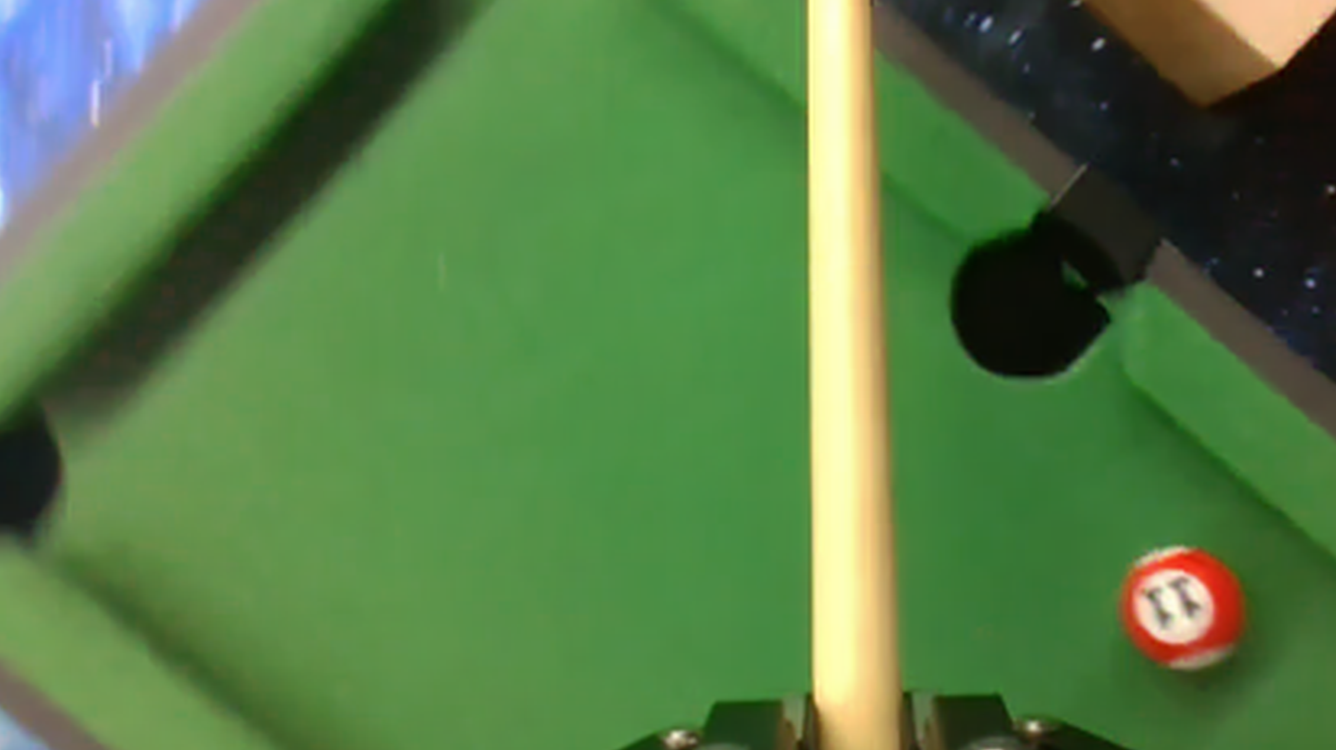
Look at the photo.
Operator: For an arm entering from the left edge of the camera's view, which of the pool ball or the cue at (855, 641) is first in line?
Robot: the cue
Operator: For someone opposite the camera, to bring the pool ball closer to the cue, should I say move it to your right or left?
Robot: right
Operator: A helper must lay a rope straight from the camera to one object. Which requires the longest rope, the cue or the pool ball?
Robot: the pool ball
Operator: If a depth cutoff kept only the closer of the pool ball and the cue, would the pool ball be cut out?
Robot: yes
